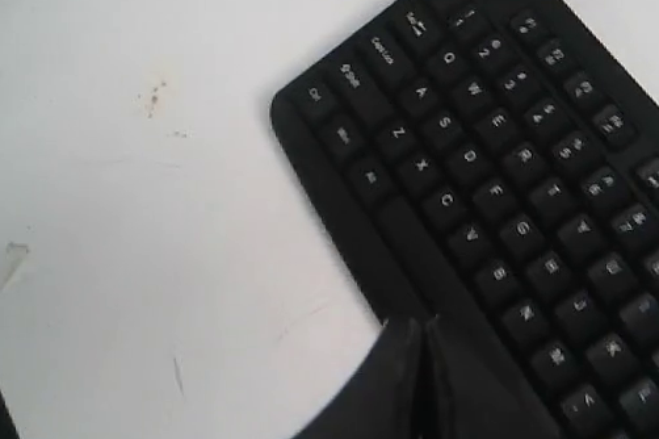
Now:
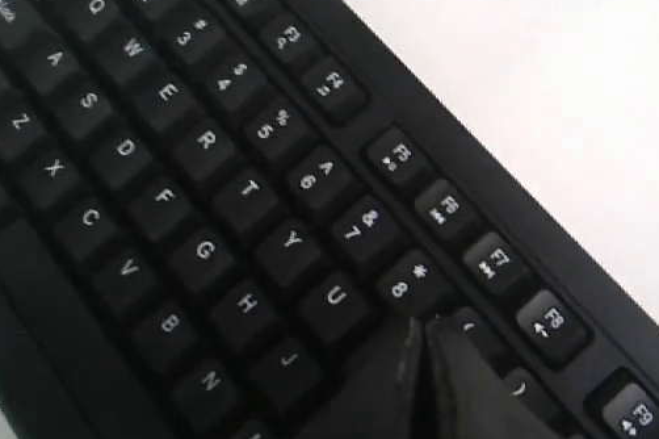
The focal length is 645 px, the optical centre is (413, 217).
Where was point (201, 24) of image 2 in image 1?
[522, 76]
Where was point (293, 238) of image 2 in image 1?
[584, 227]
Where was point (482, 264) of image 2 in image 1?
out of view
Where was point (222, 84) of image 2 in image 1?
[536, 118]
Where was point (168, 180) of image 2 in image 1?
[498, 180]
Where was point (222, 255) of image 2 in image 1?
[534, 233]
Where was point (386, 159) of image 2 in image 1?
[651, 178]
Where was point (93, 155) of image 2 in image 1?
[448, 160]
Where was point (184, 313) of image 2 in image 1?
[509, 268]
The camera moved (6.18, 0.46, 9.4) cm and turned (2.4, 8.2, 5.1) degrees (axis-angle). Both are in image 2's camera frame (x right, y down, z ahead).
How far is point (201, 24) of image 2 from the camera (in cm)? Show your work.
Match in image 1: (522, 76)
Lens distortion: small
Without the rotation = (522, 76) rotated by (-2.4, -8.2, -5.1) degrees = (417, 101)
Disparity in x = 417 - 201 = 216 px
Pixels from centre = 417 - 413 = 4 px
Depth = (focal length * move right - pixels from centre * move ahead) / disparity = (645 * 6.18 - 4 * 9.4) / 216 = (3986.1 - 37.6) / 216 = 3948.5 / 216 = 18.3 cm
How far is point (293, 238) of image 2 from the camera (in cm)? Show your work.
Match in image 1: (584, 227)
Lens distortion: small
Without the rotation = (584, 227) rotated by (-2.4, -8.2, -5.1) degrees = (490, 243)
Disparity in x = 490 - 293 = 197 px
Pixels from centre = 490 - 413 = 77 px
Depth = (focal length * move right - pixels from centre * move ahead) / disparity = (645 * 6.18 - 77 * 9.4) / 197 = (3986.1 - 723.8) / 197 = 3262.3 / 197 = 16.6 cm
